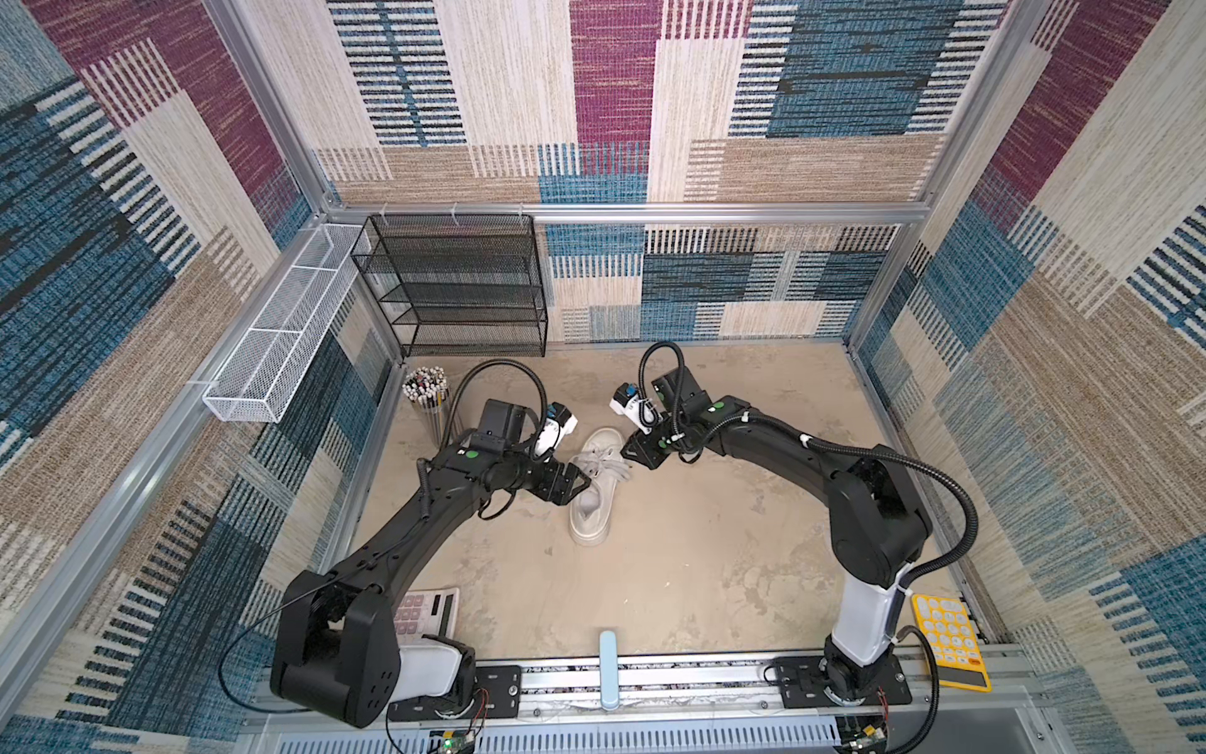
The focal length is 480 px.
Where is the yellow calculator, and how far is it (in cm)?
(948, 619), 80.4 cm
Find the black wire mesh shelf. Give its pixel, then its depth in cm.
(442, 281), 110.5 cm
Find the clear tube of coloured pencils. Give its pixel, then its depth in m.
(428, 389), 0.905 m
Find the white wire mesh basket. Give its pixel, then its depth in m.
(265, 369), 0.729 m
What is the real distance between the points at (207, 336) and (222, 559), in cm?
32.7
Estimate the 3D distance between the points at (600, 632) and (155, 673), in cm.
58.1
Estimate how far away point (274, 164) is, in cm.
82.7
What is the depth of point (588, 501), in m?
0.916
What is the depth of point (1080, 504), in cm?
67.1
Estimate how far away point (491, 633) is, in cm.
81.0
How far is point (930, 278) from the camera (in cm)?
97.0
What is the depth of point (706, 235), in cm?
103.8
